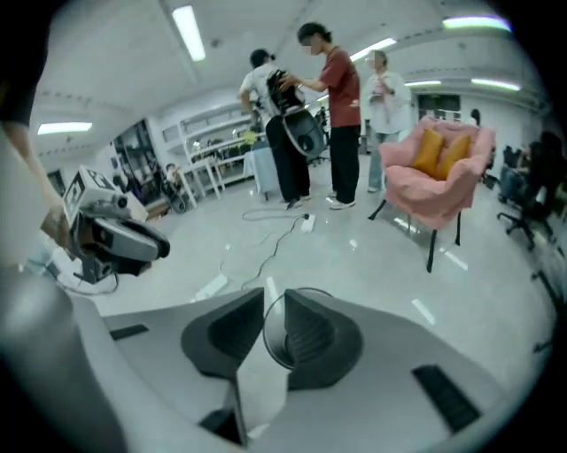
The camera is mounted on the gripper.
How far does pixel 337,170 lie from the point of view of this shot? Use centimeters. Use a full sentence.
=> The estimated depth of pixel 337,170 from the camera is 112.5 cm.
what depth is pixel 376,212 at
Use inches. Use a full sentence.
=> Relative to the camera, pixel 376,212 sits at a depth of 37.4 in.
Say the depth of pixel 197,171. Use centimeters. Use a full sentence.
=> Pixel 197,171 is at a depth of 253.1 cm.
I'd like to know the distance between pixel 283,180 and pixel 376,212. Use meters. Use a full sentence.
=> From pixel 283,180 to pixel 376,212 it is 0.938 m.
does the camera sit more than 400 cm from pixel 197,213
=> no
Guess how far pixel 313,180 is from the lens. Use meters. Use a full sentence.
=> Pixel 313,180 sits 2.229 m from the camera.
